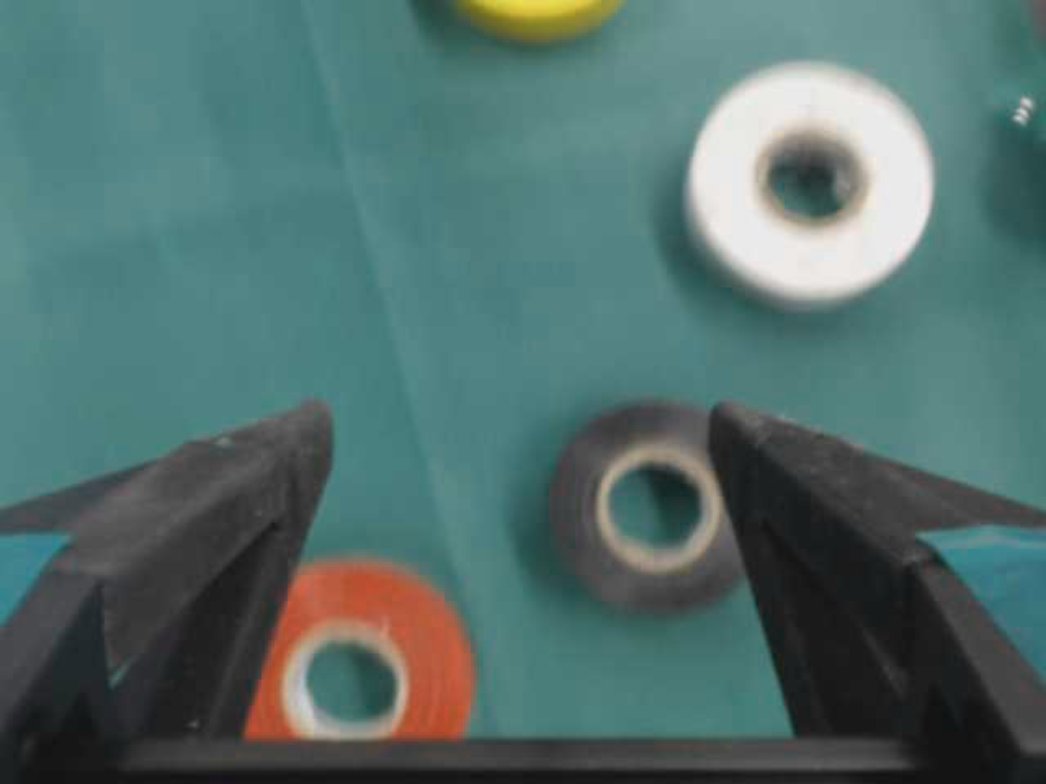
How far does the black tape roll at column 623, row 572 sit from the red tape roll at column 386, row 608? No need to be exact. about 72 millimeters
